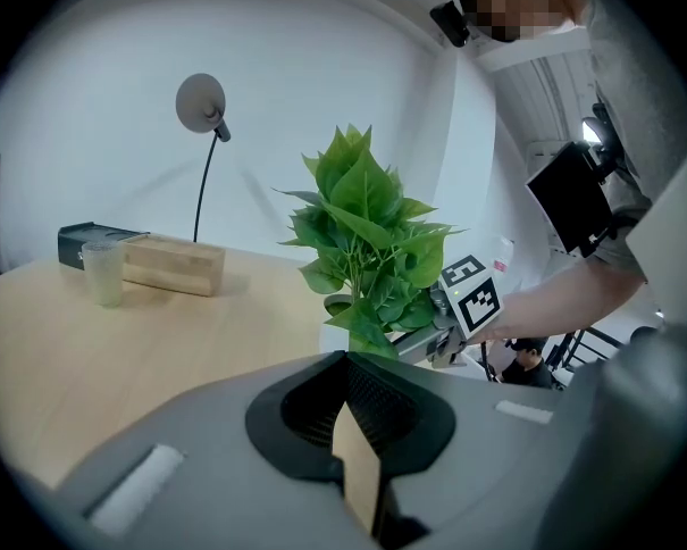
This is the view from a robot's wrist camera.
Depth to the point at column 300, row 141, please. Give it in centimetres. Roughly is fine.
65 centimetres

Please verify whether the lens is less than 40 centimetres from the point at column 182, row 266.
yes

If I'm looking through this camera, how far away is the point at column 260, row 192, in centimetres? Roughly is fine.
66 centimetres

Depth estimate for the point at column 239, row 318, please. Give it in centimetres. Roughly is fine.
28 centimetres

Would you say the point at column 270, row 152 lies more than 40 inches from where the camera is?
no

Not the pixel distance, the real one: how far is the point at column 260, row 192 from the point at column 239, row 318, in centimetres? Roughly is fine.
61 centimetres

